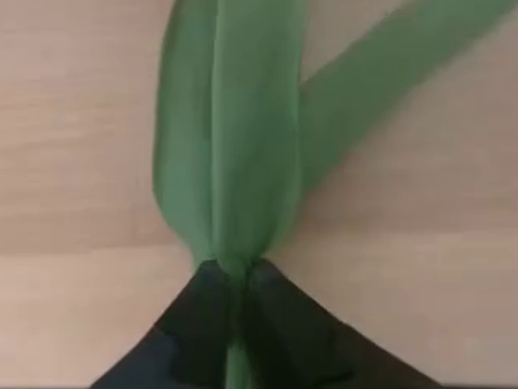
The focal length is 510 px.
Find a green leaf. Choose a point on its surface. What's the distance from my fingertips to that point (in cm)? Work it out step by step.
Where the fingertips would meet: at (236, 279), depth ≈ 10.9 cm
Green leaf: at (360, 86), depth ≈ 12.0 cm
Forward = object depth - fingertip depth = 12.0 - 10.9 = 1.1 cm
Right of the fingertips ≈ 3.1 cm
Down from the fingertips ≈ -4.4 cm
Total distance = √(forward² + right² + down²) = √(1.1² + 3.1² + (-4.4)²) = 5.5 cm
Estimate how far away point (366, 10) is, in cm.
12.0
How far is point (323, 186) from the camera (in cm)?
12.2
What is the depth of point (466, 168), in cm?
11.6
